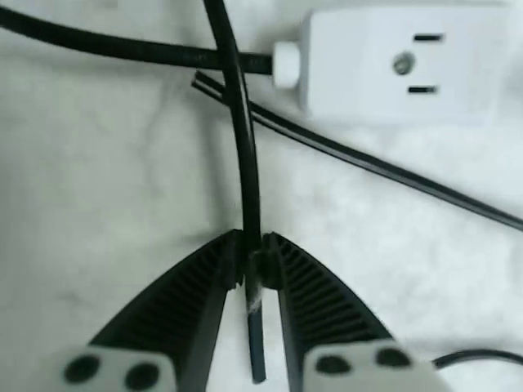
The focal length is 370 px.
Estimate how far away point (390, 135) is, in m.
0.112
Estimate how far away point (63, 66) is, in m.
0.109
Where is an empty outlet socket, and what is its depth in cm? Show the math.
Position in the image: (400, 64)
Edges: (281, 64), (506, 62)
Span in pixels = √((506 - 281)² + (64 - 62)²) = 225 px
Physical span ≈ 5.3 cm
Depth = focal length · physical span / span in pixels = 370 · 5.3 / 225 = 8.7 cm
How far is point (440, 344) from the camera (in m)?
0.131
